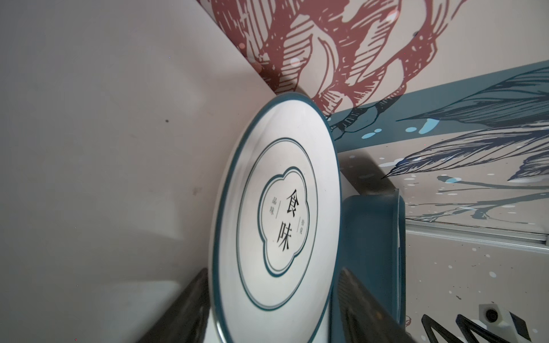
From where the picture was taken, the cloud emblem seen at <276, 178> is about 14cm away.
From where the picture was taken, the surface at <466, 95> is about 15cm away.
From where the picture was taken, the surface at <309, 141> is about 18cm away.
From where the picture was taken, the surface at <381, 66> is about 14cm away.
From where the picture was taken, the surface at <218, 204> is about 8cm away.
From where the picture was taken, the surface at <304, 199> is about 18cm away.
